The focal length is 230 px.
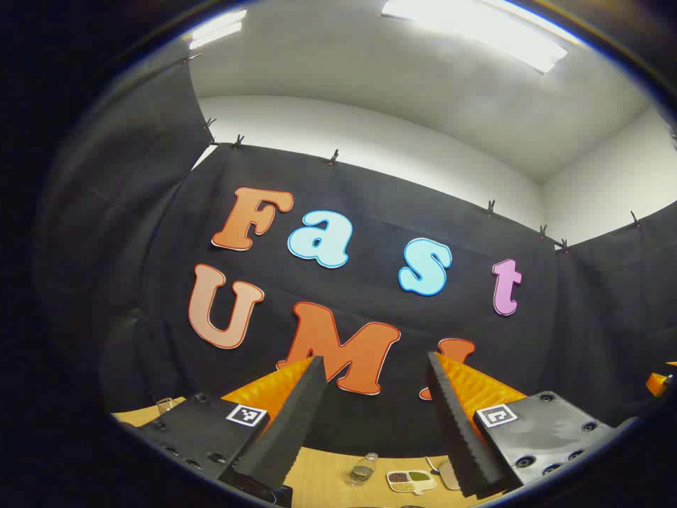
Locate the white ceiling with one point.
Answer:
[417,77]

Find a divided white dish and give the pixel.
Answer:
[411,481]

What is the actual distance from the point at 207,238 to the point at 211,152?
555 mm

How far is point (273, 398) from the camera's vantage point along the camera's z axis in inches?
3.45

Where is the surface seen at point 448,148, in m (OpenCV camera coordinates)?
(0.924, -1.075, 1.617)

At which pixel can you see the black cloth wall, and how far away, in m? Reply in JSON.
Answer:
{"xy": [374, 233], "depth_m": 0.711}

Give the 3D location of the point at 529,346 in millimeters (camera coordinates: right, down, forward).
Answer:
(716, 410, 561)

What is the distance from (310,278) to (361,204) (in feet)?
1.074

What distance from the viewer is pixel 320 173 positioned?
0.822 meters

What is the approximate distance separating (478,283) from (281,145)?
5.425 ft

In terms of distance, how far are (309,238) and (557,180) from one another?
267.6 centimetres

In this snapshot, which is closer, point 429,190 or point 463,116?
point 429,190

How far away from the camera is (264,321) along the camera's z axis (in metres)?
0.646

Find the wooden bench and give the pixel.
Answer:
[332, 480]

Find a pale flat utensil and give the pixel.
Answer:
(446, 474)

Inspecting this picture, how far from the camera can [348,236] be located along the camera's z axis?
2.331 ft

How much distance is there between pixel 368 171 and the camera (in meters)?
0.821

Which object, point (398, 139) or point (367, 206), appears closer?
point (367, 206)

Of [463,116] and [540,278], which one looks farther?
[463,116]

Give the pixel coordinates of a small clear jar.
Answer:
[362,468]

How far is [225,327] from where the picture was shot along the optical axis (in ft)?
2.143

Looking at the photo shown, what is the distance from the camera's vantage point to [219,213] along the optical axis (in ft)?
2.523

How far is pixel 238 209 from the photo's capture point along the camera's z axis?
2.493 ft
